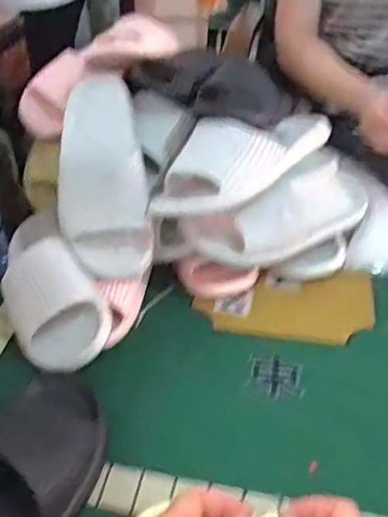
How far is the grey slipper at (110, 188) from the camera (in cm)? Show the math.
Opposite edges: (94, 75), (110, 278)
Actual size parallel to the image plane ~ 24.3 cm
Size in pixels = sqrt((110 - 94)**2 + (278 - 75)**2) = 204 px
Focal length ~ 550 px
Distance from the camera = focal length * actual size / size in pixels = 550 * 24.3 / 204 = 65.5 cm
